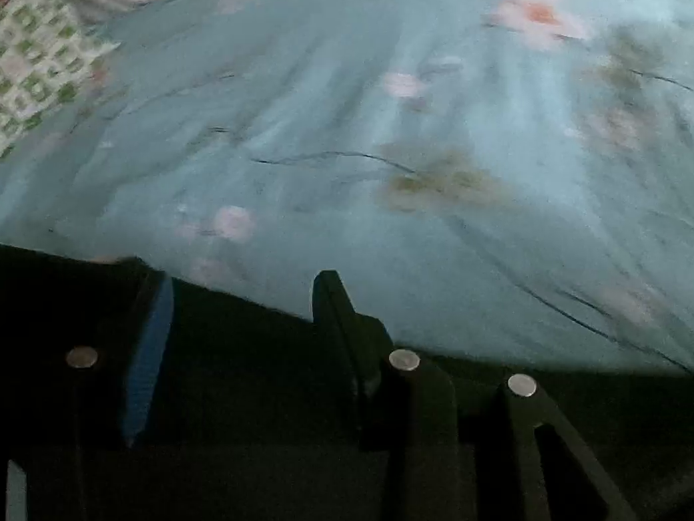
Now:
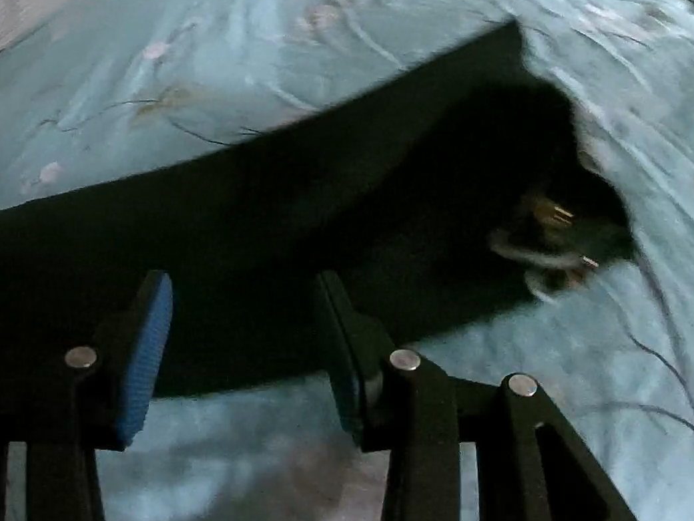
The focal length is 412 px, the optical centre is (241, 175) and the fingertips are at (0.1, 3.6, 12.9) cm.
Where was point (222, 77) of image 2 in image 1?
[517, 174]
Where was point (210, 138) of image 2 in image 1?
[526, 285]
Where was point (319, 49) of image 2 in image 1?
[632, 181]
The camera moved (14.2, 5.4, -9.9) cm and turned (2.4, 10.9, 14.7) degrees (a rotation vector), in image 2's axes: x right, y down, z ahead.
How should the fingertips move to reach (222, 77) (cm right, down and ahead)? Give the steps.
Match in image 1: (517, 174)
Lens distortion: too large to triangulate
Depth by eye ≈ 34.2 cm
Right of the camera ≈ -1.6 cm
Down from the camera ≈ -8.3 cm
Offset = (right, down, depth) − fingertips = (-1.6, -8.3, 34.2) − (0.1, 3.6, 12.9) = (-1.7, -11.9, 21.3) cm
Between the fingers? no
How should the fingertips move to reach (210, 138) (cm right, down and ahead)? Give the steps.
Match in image 1: (526, 285)
Lens distortion: too large to triangulate
Depth by eye ≈ 29.1 cm
Right of the camera = (x − centre x) × depth / focal length = (210 − 241) × 29.1 / 412 = -2.2 cm
Down from the camera = (y − centre y) × depth / focal length = (138 − 175) × 29.1 / 412 = -2.6 cm
Offset = (right, down, depth) − fingertips = (-2.2, -2.6, 29.1) − (0.1, 3.6, 12.9) = (-2.3, -6.2, 16.2) cm
Between the fingers? no
